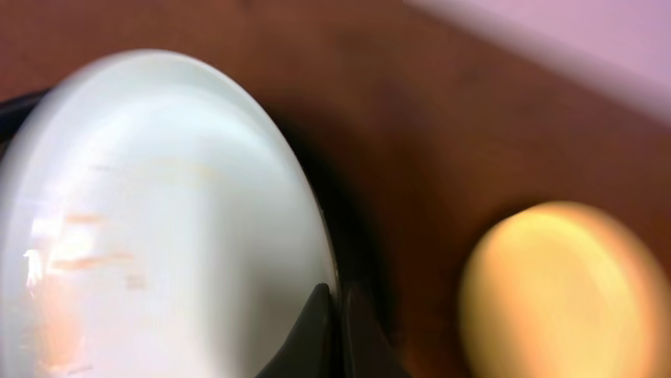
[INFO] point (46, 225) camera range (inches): 5.6
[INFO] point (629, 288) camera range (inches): 13.5
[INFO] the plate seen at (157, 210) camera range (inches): 5.3
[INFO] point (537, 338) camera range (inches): 11.9
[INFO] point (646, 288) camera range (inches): 13.9
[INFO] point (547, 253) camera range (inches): 12.9
